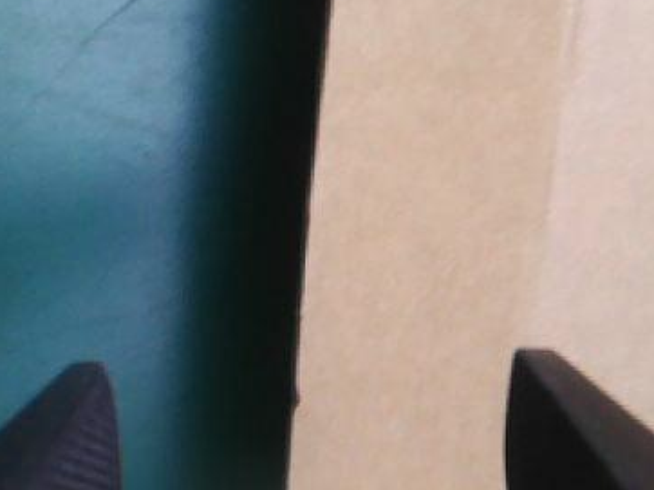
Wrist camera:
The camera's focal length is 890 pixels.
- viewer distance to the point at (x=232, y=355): 227 millimeters.
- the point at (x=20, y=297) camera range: 202 millimeters.
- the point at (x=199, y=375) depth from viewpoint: 224 millimeters.
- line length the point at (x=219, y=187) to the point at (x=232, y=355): 43 millimeters.
